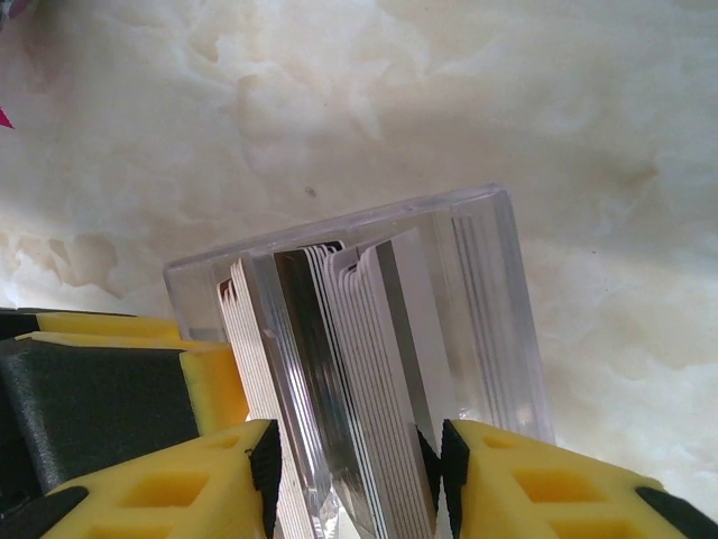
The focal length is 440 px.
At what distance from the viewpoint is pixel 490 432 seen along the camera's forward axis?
0.082m

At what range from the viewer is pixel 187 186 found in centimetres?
17.7

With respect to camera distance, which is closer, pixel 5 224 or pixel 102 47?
pixel 102 47

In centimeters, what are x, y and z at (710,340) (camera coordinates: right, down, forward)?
(10.7, 2.0, 13.3)

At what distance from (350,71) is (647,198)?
0.103 metres

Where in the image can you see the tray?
(494, 292)

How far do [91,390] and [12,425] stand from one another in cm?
1.6

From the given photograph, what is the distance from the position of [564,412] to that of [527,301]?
40 millimetres

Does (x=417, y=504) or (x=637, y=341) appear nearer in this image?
(x=417, y=504)

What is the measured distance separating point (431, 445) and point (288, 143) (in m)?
0.115

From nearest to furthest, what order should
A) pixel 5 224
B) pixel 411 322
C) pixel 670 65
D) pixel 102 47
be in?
pixel 411 322 → pixel 670 65 → pixel 102 47 → pixel 5 224

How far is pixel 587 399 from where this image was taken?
0.147m

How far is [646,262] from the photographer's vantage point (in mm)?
135

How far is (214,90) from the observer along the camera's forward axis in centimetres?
16.7

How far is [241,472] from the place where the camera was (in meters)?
0.071

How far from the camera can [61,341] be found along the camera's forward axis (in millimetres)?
103

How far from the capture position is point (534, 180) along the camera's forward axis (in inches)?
5.51

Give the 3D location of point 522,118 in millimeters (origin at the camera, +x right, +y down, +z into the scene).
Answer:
(51, -49, 138)
